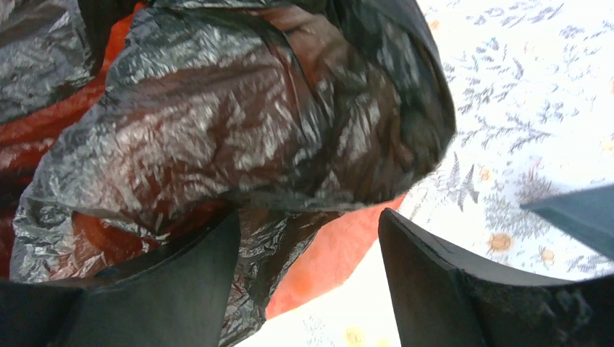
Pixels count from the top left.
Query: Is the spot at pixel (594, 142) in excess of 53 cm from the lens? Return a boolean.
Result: false
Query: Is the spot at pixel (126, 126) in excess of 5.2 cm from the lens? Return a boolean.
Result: true
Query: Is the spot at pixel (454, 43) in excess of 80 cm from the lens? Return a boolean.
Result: false
